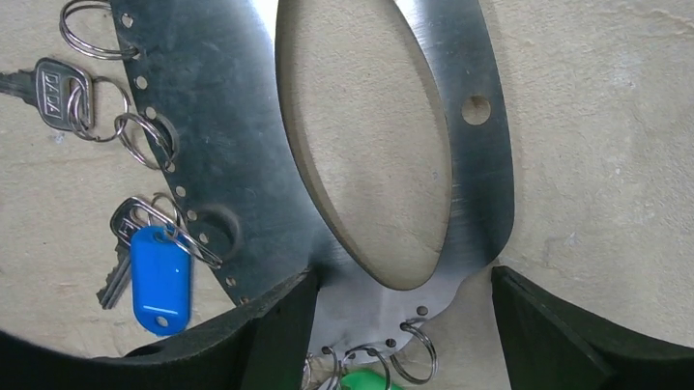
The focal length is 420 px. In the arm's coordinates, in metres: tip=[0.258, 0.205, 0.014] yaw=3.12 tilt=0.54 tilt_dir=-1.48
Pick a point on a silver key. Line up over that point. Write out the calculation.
Silver key: at (44, 85)
Where the gripper would land: (406, 252)
Gap right in the picture ~ -0.130 m
Gap up in the picture ~ 0.059 m
Picture right, in the arm's axes = (cos(yaw), sin(yaw)) = (cos(3.12), sin(3.12)) = (-1.000, 0.022)
Picture up, in the arm's axes = (-sin(yaw), cos(yaw)) = (-0.022, -1.000)
Move = gap right * picture right + gap up * picture up = -0.130 * (-1.000, 0.022) + 0.059 * (-0.022, -1.000) = (0.129, -0.062) m
Target = tip + move = (0.258, 0.205) + (0.129, -0.062) = (0.387, 0.143) m
Length of the move = sqrt(0.129**2 + (-0.062)**2) = 0.143 m
Lined up before the move (within 0.02 m)? 0.143 >= 0.02, so no
